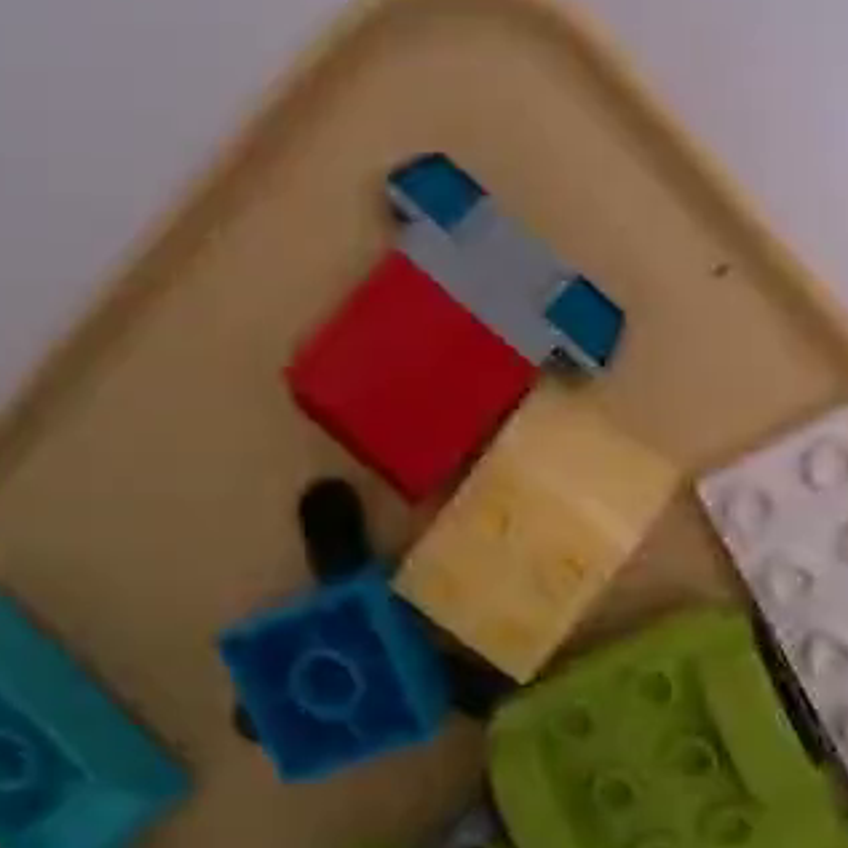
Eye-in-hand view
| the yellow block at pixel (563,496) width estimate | 1.2 inches |
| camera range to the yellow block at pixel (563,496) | 7.4 inches |
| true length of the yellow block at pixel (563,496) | 1.9 inches |
